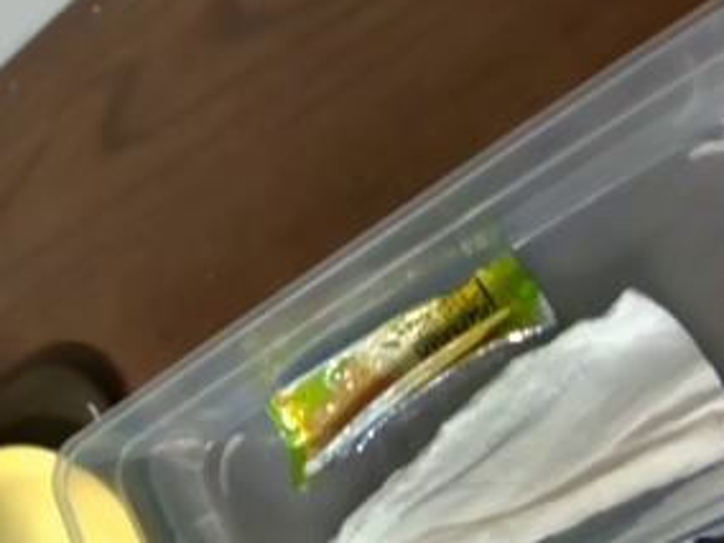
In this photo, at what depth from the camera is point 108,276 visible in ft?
1.493

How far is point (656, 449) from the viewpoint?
12.83 inches

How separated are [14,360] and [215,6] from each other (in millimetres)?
237

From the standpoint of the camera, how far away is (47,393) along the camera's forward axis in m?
0.455

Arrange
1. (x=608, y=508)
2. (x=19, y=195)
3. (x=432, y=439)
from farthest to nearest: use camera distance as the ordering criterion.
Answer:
(x=19, y=195) → (x=432, y=439) → (x=608, y=508)

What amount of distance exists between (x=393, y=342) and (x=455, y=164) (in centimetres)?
9.0

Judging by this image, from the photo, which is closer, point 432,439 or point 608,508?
point 608,508

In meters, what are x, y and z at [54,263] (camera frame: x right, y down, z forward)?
(-0.181, -0.005, 0.470)

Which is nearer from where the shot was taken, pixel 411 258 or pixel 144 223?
pixel 411 258

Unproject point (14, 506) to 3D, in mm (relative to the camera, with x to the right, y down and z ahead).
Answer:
(-202, 136, 454)

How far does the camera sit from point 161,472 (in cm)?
40.8

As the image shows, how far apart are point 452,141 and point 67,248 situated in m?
0.230

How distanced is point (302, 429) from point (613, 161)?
175mm

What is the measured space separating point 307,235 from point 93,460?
15.5 centimetres

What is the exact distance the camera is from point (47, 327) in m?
0.467

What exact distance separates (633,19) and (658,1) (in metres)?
0.012

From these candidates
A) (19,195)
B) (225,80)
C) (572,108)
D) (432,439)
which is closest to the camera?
(572,108)

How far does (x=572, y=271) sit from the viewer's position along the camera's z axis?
361 mm

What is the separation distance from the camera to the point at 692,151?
35.2cm

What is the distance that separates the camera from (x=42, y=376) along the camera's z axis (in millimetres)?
457

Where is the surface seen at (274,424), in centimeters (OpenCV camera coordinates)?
(-4.4, 7.5, 40.2)

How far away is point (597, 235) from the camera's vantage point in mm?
359

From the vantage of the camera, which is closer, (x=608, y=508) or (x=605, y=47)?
(x=608, y=508)
